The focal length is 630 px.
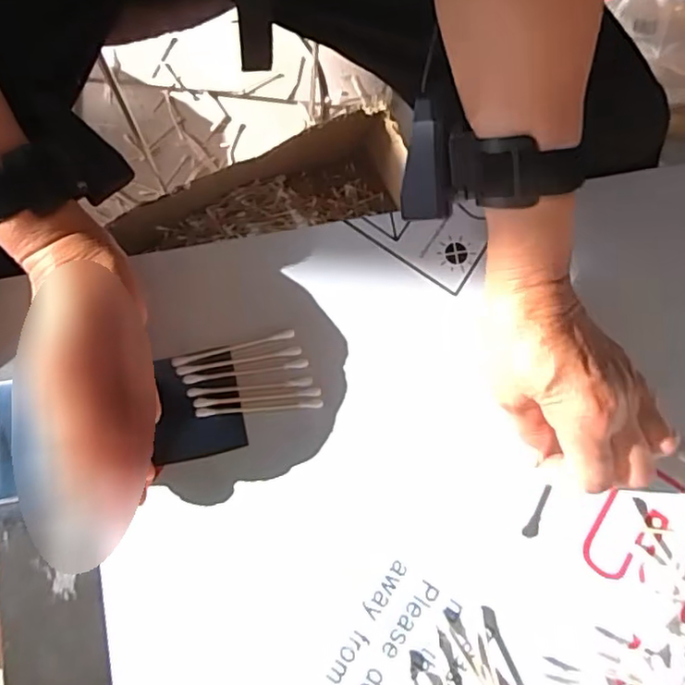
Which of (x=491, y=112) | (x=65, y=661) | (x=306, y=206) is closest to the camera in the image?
(x=491, y=112)

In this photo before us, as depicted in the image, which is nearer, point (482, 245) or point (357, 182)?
point (482, 245)

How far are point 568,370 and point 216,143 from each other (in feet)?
2.164

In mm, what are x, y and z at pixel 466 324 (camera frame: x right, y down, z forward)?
(75, -13, 388)

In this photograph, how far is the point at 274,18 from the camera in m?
0.407

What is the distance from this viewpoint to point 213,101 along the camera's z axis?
2.755 ft

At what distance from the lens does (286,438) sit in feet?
1.229

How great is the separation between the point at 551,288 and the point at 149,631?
0.284m

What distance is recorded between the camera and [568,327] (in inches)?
12.79

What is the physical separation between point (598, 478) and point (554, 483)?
47mm

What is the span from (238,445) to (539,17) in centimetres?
27.1

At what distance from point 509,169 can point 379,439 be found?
17.3 cm

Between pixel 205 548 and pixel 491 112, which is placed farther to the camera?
pixel 205 548

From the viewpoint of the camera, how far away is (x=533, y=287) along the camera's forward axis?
1.054ft

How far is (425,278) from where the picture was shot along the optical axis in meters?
0.389

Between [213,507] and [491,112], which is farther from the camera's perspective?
[213,507]

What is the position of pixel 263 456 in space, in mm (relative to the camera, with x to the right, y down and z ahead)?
(-47, 64, 373)

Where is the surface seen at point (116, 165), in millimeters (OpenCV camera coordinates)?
(-138, -108, 366)

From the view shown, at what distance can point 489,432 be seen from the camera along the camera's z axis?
380 mm

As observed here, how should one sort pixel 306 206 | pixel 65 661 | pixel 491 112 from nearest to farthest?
pixel 491 112
pixel 65 661
pixel 306 206

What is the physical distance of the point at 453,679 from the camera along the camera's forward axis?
1.211 ft

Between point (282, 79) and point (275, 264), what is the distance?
1.868ft

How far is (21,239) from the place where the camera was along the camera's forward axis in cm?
31.2
